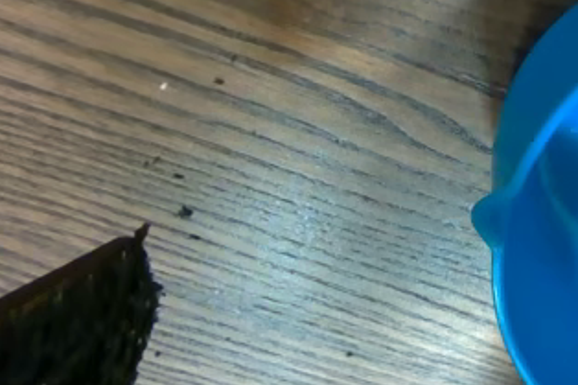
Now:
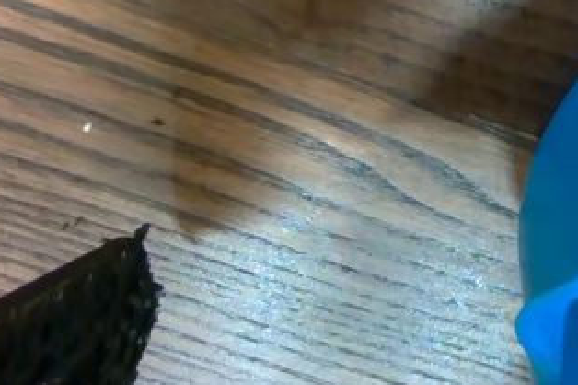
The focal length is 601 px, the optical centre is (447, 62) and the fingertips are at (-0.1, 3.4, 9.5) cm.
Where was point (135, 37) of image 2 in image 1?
[202, 16]
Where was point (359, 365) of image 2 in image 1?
[377, 276]
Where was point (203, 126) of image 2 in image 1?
[254, 84]
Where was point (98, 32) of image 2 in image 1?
[173, 12]
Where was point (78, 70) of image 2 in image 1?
[158, 42]
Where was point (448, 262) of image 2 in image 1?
[447, 193]
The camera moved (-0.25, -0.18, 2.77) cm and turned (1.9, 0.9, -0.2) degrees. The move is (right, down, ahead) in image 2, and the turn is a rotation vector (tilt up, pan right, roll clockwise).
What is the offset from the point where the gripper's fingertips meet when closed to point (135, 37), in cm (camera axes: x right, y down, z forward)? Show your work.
In image 1: (202, 16)
Lens distortion: small
Corrected for the turn = (202, 16) rotated by (-1.9, -0.9, 0.2) degrees = (192, 35)
Parallax in x = 192 - 135 = 57 px
Pixels from centre = 192 - 447 = -255 px
Depth = (focal length × move right - pixels from centre × move ahead) / parallax = (601 × (-0.25) - (-255) × 2.77) / 57 = (-150.25 - (-706.35)) / 57 = 556.1 / 57 = 9.8 cm
Right of the camera = (x - centre x) × depth / focal length = (135 - 447) × 9.8 / 601 = -5.1 cm
Down from the camera = (y - centre y) × depth / focal length = (37 - 62) × 9.8 / 601 = -0.4 cm
Offset = (right, down, depth) - fingertips = (-5.1, -0.4, 9.8) - (-0.1, 3.4, 9.5) = (-5.0, -3.8, 0.3) cm
Would the fingertips close on that exact spot? no
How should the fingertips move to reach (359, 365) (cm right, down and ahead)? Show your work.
In image 1: (377, 276)
Lens distortion: small
Corrected for the turn = (377, 276) rotated by (-1.9, -0.9, 0.2) degrees = (366, 299)
Parallax in y = 299 - 365 = -66 px
Pixels from centre = 299 - 62 = 237 px
Depth = (focal length × move down - pixels from centre × move ahead) / parallax = (601 × (-0.18) - 237 × 2.77) / (-66) = (-108.18 - 656.49) / (-66) = -764.67 / (-66) = 11.6 cm
Right of the camera = (x - centre x) × depth / focal length = (359 - 447) × 11.6 / 601 = -1.7 cm
Down from the camera = (y - centre y) × depth / focal length = (365 - 62) × 11.6 / 601 = 5.8 cm
Offset = (right, down, depth) - fingertips = (-1.7, 5.8, 11.6) - (-0.1, 3.4, 9.5) = (-1.6, 2.4, 2.1) cm
Would the fingertips close on that exact spot? no
